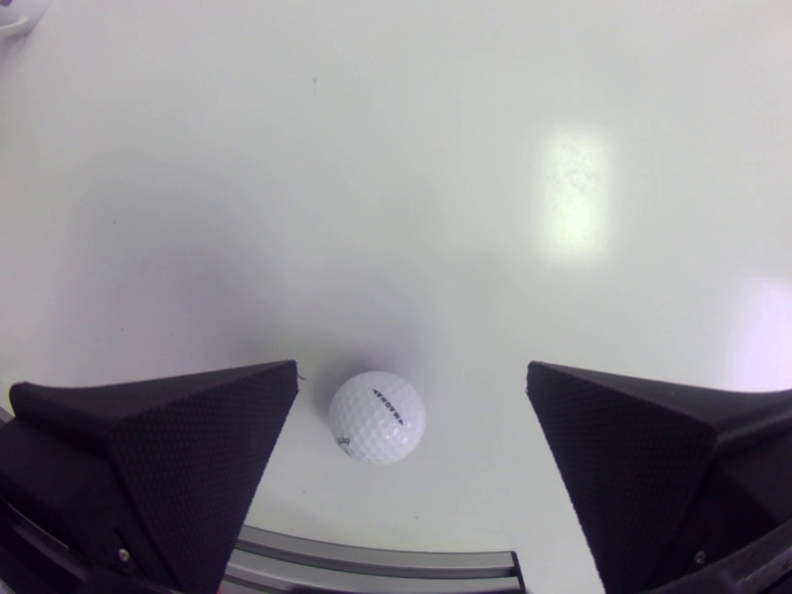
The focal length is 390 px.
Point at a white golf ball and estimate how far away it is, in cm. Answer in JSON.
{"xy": [377, 407], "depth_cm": 14.7}
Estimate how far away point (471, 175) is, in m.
0.171
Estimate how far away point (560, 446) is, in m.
0.090
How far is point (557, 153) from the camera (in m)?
0.169
